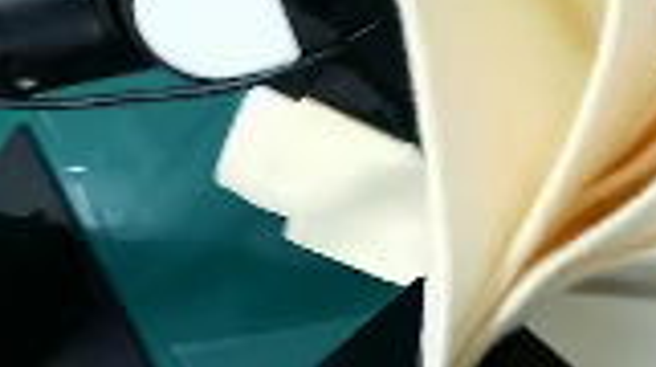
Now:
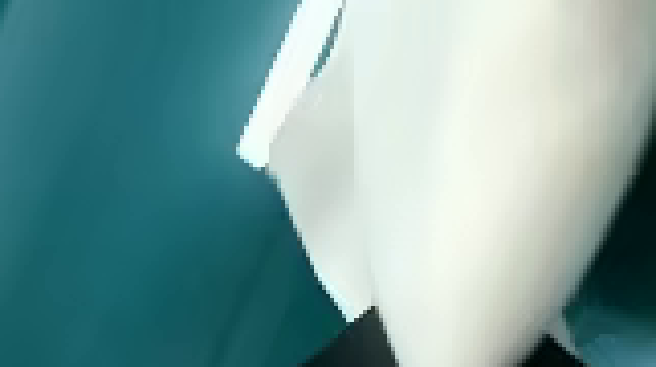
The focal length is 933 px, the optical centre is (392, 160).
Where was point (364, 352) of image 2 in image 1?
on the gripper
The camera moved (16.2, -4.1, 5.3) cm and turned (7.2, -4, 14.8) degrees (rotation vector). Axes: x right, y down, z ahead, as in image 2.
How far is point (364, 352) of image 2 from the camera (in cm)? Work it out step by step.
In image 1: it moves with the camera, so can't triangulate
Depth by eye ≈ 13.3 cm
